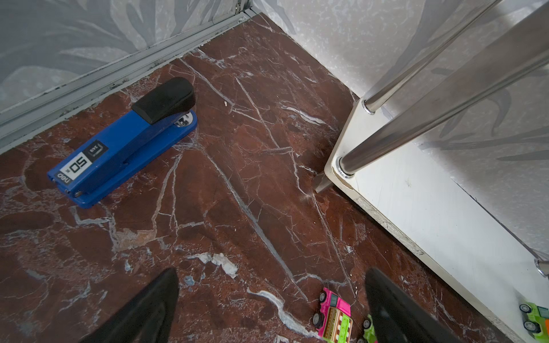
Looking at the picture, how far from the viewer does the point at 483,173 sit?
1.698 feet

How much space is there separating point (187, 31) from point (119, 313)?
47.6 cm

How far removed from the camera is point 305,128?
35.8 cm

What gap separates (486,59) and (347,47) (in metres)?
0.391

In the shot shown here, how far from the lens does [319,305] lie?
0.777 ft

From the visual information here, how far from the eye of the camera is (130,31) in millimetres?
301

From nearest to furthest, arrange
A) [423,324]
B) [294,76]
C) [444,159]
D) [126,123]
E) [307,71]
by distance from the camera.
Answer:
[423,324]
[126,123]
[294,76]
[307,71]
[444,159]

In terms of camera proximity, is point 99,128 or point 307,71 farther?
point 307,71

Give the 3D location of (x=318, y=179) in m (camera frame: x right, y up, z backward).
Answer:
(0.070, -0.014, -0.298)

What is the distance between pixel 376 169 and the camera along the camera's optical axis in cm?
28.7

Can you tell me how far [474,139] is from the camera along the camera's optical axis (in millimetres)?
478

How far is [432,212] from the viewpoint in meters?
0.304

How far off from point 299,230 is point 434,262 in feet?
0.612

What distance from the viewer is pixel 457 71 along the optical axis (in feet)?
0.504

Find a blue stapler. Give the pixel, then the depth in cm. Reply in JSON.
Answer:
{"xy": [124, 142], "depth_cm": 17.7}

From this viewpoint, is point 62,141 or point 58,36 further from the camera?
point 58,36

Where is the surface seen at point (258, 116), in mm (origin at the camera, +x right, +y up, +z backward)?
(-26, 83, -320)

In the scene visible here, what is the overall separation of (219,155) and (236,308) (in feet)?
0.554
